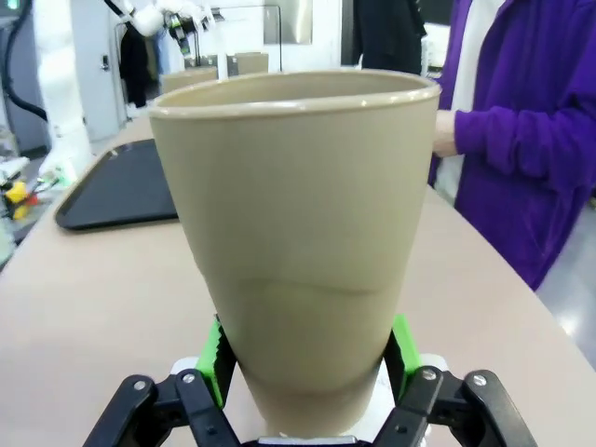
the point at (374, 308) / the tan cup at (298, 206) distance: 0.044 m
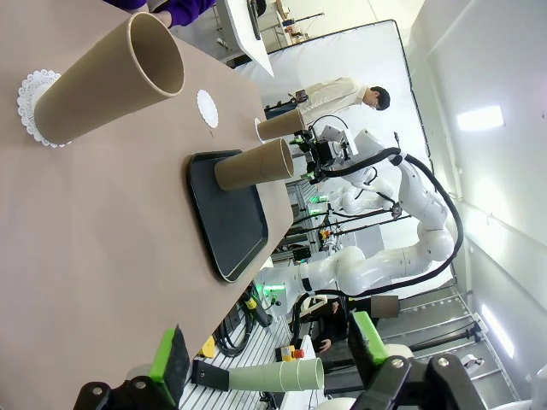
the tray cup at (256, 165) / the point at (524, 168) distance: 2.818 m
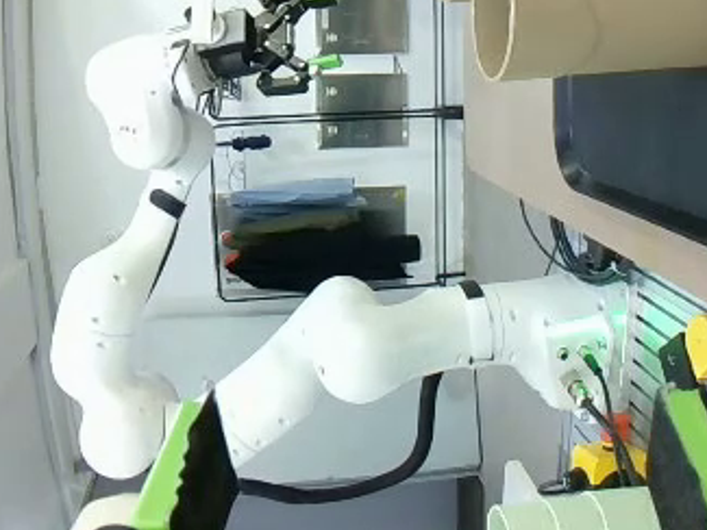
the point at (479, 446) / the cups at (603, 9) distance: 4.441 m
